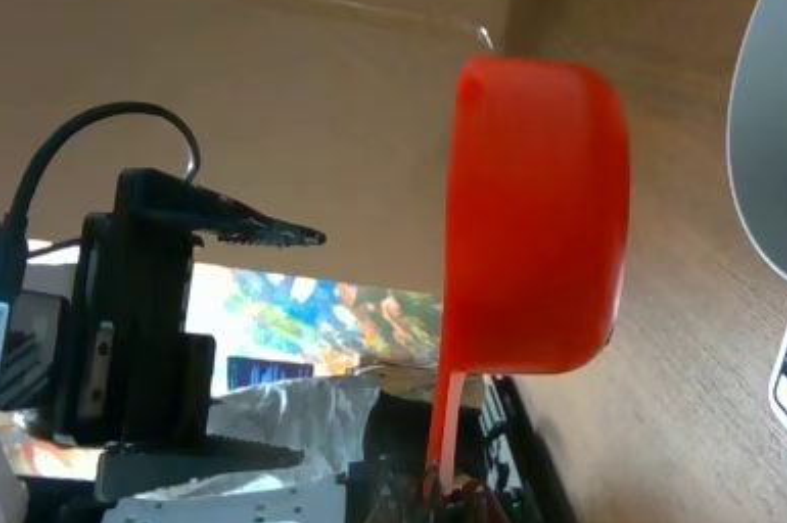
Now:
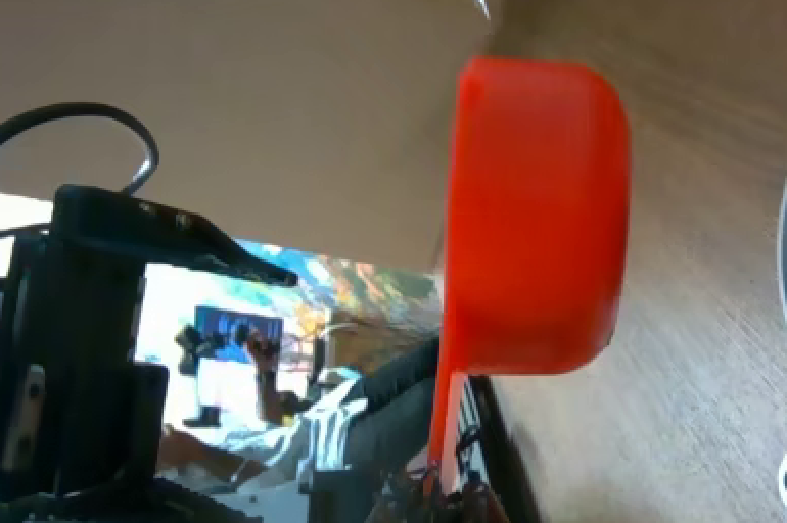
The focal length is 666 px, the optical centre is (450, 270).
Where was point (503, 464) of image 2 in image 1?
[531, 457]
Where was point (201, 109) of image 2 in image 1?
[228, 151]
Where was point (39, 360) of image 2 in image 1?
[108, 318]
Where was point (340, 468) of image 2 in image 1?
[372, 460]
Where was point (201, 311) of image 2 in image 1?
[234, 361]
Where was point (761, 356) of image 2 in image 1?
[750, 297]
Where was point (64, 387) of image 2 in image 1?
[127, 349]
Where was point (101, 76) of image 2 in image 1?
[136, 127]
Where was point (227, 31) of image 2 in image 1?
[250, 78]
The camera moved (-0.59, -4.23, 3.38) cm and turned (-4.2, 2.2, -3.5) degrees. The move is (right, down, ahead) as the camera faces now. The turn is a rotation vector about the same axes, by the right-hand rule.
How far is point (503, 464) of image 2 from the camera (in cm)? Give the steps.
In image 1: (531, 457)
Lens distortion: small
Corrected for the turn = (531, 457) rotated by (4.2, -2.2, 3.5) degrees = (494, 408)
Parallax in y = 408 - 464 = -56 px
Pixels from centre = 408 - 270 = 138 px
Depth = (focal length * move down - pixels from centre * move ahead) / parallax = (666 * (-4.23) - 138 * 3.38) / (-56) = (-2817.18 - 466.44) / (-56) = -3283.62 / (-56) = 58.6 cm
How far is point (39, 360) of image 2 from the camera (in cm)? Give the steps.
In image 1: (108, 318)
Lens distortion: small
Corrected for the turn = (108, 318) rotated by (4.2, -2.2, 3.5) degrees = (75, 247)
Parallax in y = 247 - 360 = -113 px
Pixels from centre = 247 - 270 = -23 px
Depth = (focal length * move down - pixels from centre * move ahead) / parallax = (666 * (-4.23) - (-23) * 3.38) / (-113) = (-2817.18 - (-77.74)) / (-113) = -2739.44 / (-113) = 24.2 cm
